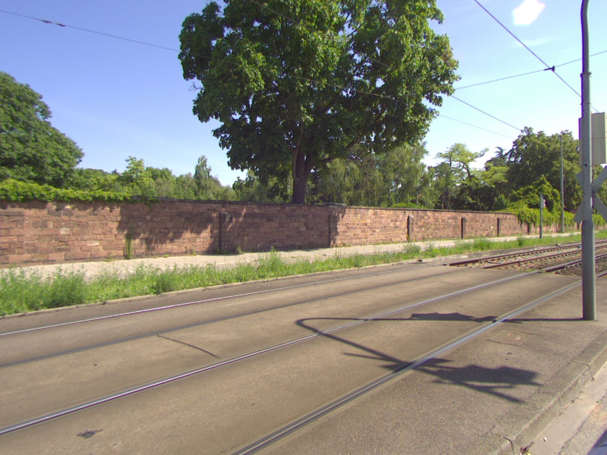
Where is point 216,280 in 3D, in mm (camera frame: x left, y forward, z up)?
(1907, 8844, -1114)

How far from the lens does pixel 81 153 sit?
50.2m

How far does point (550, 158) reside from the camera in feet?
208

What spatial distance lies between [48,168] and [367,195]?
133ft

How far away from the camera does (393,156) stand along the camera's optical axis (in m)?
53.7

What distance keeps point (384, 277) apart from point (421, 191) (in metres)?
44.4

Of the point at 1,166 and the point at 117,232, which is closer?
the point at 117,232

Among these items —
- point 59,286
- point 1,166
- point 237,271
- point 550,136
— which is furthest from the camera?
point 550,136

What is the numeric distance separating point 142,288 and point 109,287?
1.92 feet

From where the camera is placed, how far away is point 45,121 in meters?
44.7

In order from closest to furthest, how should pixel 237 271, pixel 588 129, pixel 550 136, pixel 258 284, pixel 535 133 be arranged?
pixel 588 129, pixel 258 284, pixel 237 271, pixel 550 136, pixel 535 133

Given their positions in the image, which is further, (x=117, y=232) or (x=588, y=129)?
(x=117, y=232)

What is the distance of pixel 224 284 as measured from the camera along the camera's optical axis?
28.7 ft

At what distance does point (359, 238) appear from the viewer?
2140 cm

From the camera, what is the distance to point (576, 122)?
535 centimetres

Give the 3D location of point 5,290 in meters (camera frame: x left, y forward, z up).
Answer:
(4.78, 6.48, -0.97)

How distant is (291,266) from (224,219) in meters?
5.73

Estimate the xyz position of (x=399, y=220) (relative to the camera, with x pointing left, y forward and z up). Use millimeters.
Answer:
(-5771, 23899, 424)

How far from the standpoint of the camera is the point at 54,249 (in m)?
11.9

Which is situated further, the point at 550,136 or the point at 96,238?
the point at 550,136

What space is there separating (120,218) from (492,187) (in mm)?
62577

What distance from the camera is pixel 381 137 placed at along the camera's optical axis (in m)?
19.1

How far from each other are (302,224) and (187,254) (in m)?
5.79
